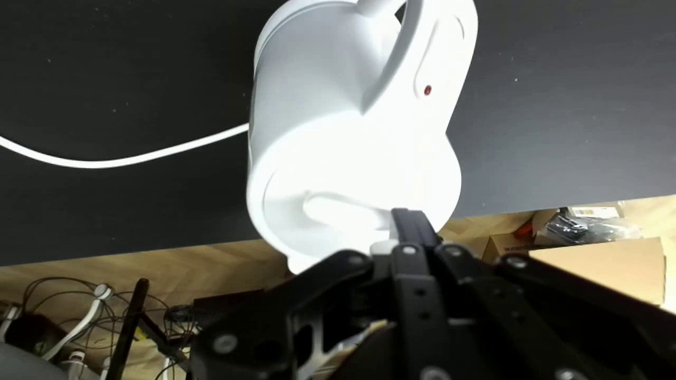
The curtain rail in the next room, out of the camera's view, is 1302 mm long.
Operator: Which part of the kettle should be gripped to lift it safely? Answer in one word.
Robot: Handle
Operator: What distance is the kettle near x=317, y=68 from the camera at? Give it in centimeters.
Robot: 21.6
Operator: Would the surface at x=85, y=252 be more than 100 cm from the camera in this shot? True or false?
Robot: false
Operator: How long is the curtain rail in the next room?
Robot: 1302 mm
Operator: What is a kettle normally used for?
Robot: Boiling water
Operator: Could you figure out which of the surface at x=398, y=92 and the surface at x=279, y=281 is farther away?
Robot: surface at x=279, y=281
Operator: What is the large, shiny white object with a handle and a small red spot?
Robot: It is a white electric kettle.
